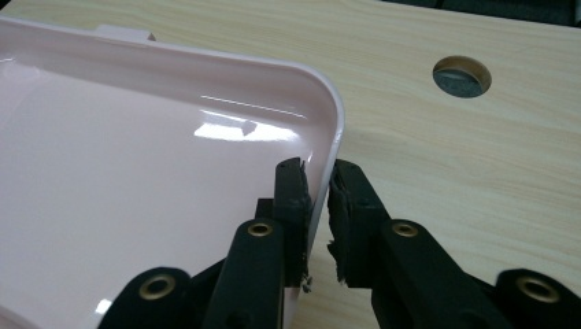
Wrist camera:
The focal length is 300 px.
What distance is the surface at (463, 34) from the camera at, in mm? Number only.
290

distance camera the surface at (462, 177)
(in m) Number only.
0.227

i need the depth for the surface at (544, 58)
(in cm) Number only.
27.0

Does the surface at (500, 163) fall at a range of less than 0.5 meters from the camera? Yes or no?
Yes

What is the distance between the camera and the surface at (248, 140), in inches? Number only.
6.3

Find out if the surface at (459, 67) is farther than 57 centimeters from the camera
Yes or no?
No

